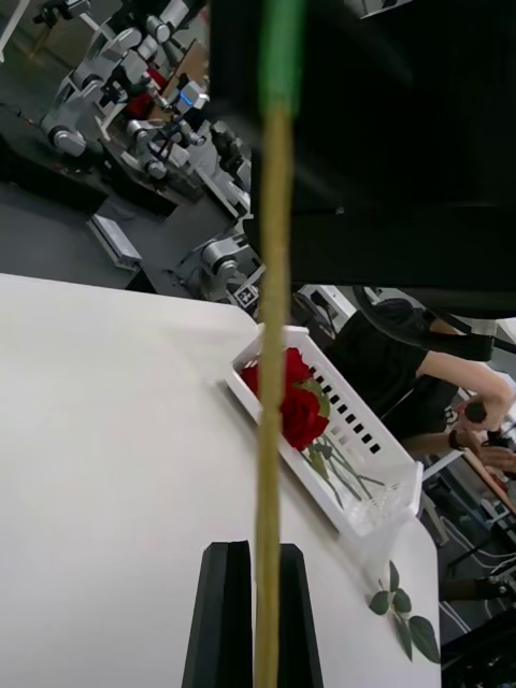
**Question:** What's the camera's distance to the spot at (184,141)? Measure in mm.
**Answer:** 3809 mm

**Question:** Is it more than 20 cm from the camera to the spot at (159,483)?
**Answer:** Yes

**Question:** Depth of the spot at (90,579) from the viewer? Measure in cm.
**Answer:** 31.7 cm

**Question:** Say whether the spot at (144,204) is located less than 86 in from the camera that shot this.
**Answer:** No

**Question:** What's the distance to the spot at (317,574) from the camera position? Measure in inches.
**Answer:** 20.9 in

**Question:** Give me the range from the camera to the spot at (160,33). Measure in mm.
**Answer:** 2203 mm

